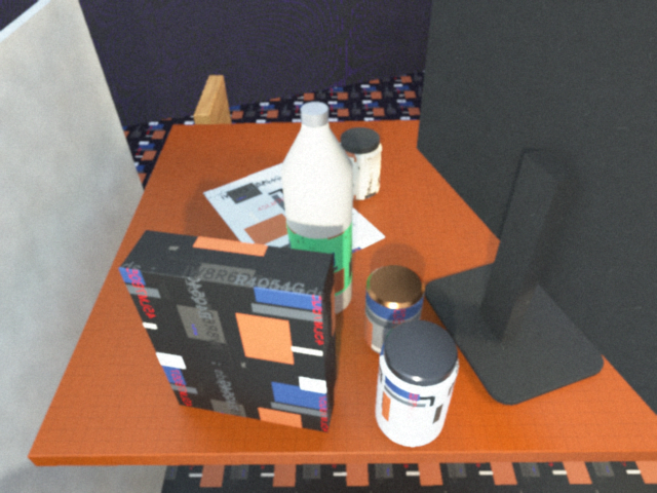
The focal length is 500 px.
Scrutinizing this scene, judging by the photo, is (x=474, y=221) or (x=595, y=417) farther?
(x=474, y=221)

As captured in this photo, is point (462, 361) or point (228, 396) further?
point (462, 361)

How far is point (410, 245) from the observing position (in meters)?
0.845

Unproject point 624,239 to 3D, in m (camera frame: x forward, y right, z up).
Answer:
(0.475, 0.279, 0.006)

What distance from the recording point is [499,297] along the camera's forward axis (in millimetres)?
662

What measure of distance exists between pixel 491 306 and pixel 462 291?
0.073 meters

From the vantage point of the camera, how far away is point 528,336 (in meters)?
0.694

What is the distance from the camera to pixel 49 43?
882 mm

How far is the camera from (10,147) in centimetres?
77.2

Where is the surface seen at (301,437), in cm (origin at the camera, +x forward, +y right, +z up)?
(60.8, -3.3, -23.0)

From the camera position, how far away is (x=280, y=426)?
618mm

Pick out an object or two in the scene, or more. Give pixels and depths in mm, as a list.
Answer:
- can (390,301): 615 mm
- jar (363,159): 871 mm
- bottle (320,196): 589 mm

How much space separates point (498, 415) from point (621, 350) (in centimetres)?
17.3

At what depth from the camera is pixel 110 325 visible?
73.8 centimetres

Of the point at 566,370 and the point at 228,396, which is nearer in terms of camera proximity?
the point at 228,396

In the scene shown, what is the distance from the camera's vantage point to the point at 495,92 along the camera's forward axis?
1.986 ft

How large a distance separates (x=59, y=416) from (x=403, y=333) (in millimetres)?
448

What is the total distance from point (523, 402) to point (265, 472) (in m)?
1.000
